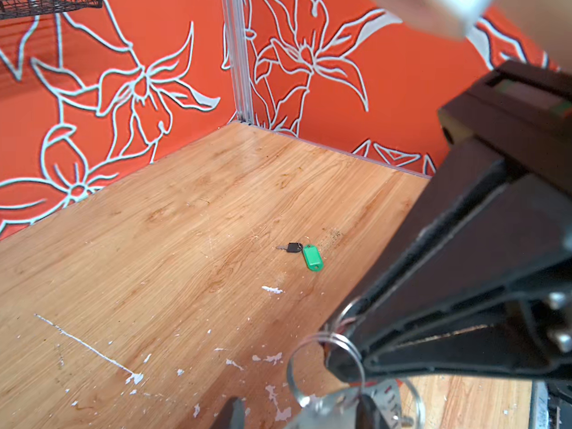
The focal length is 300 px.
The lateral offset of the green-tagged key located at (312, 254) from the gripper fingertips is 1.0 in right.
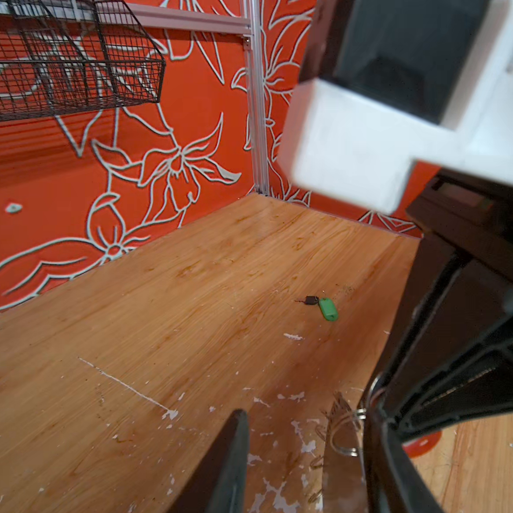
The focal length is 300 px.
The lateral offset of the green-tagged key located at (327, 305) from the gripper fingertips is 1.7 in right.
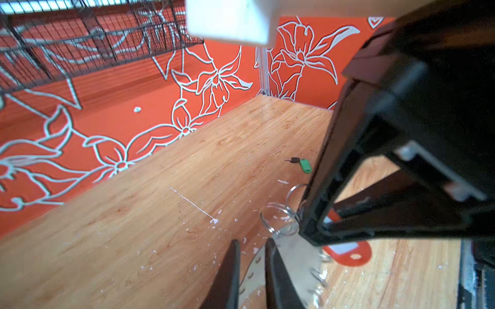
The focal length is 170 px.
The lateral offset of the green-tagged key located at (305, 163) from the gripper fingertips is 5.6 in right.
